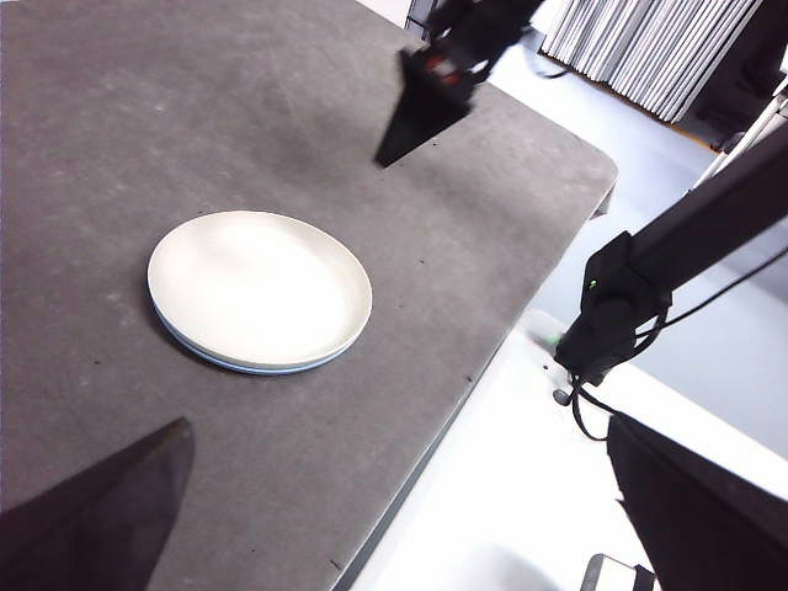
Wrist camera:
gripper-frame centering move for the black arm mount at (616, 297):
198 millimetres to the right and 114 millimetres down
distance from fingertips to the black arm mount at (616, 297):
449 millimetres
